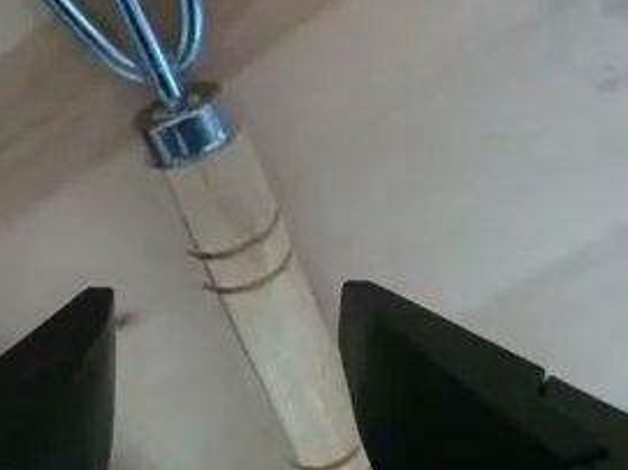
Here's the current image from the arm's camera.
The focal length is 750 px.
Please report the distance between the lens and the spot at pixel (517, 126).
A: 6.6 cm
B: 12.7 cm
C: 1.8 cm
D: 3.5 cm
B
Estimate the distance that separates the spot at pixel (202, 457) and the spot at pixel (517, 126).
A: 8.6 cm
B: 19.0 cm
A
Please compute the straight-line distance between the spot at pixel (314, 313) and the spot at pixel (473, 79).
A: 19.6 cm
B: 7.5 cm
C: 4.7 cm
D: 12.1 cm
C
